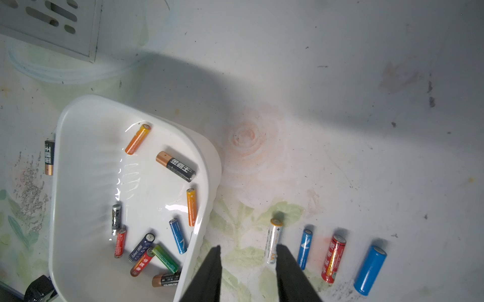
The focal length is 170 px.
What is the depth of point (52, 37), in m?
0.179
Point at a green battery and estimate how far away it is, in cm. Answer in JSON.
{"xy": [158, 251], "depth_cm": 23.4}
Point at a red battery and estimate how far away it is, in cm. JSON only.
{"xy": [338, 242], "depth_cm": 18.0}
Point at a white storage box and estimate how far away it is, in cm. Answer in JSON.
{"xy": [98, 175], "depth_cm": 21.7}
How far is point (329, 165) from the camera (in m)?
0.181
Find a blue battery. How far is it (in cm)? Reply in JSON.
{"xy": [175, 227], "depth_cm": 22.5}
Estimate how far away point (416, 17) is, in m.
0.148
